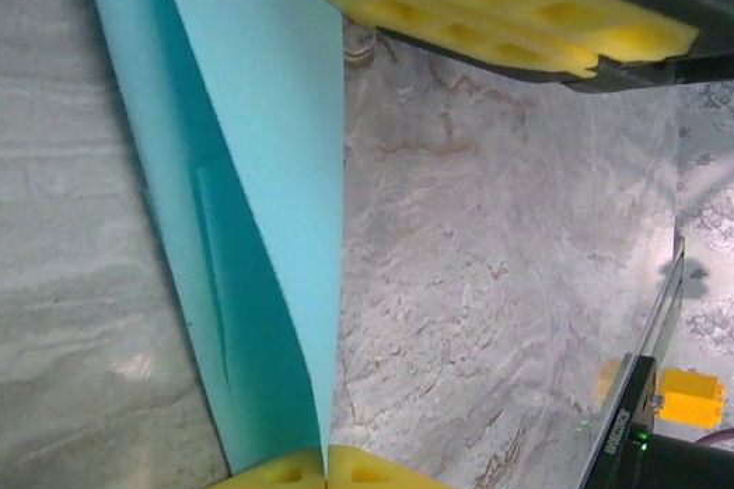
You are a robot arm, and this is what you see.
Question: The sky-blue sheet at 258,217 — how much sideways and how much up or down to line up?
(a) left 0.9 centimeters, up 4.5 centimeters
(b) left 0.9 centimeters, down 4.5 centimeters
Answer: (a)

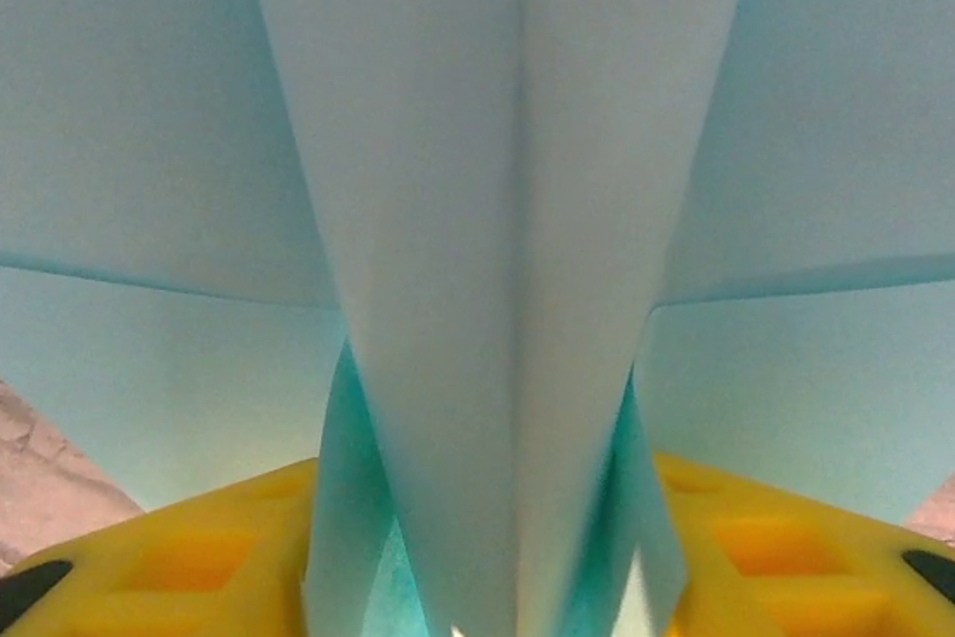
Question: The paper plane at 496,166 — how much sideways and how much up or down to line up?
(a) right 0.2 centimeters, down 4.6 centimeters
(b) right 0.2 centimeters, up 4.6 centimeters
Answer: (b)

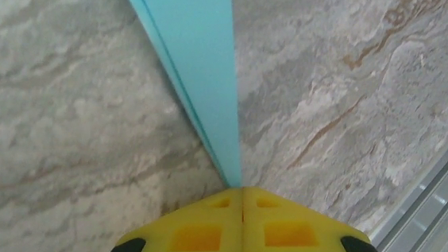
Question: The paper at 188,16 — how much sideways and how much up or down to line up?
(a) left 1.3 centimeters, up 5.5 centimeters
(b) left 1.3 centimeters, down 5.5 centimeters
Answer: (a)

